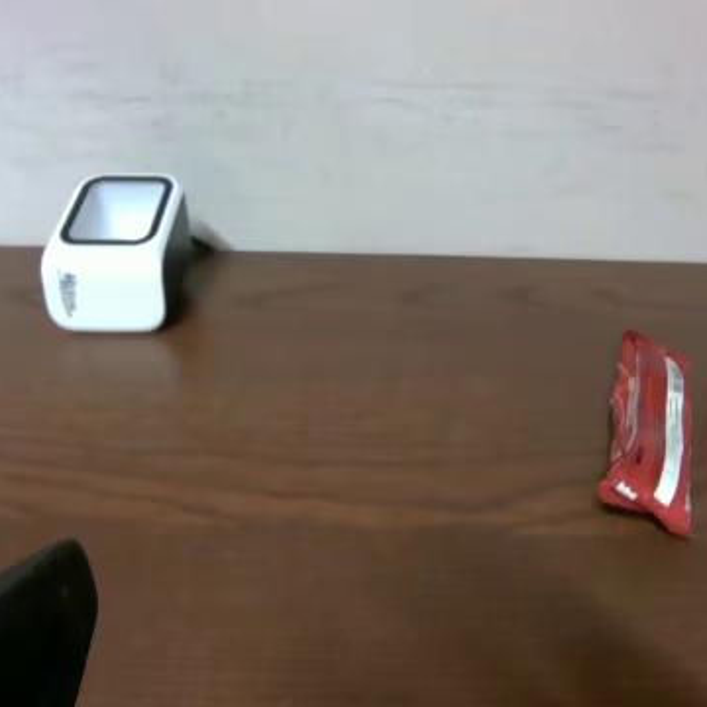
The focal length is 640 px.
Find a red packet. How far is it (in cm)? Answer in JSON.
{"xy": [645, 488], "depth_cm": 32.0}
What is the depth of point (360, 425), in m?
0.39
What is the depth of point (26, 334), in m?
0.47
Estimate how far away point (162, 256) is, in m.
0.46
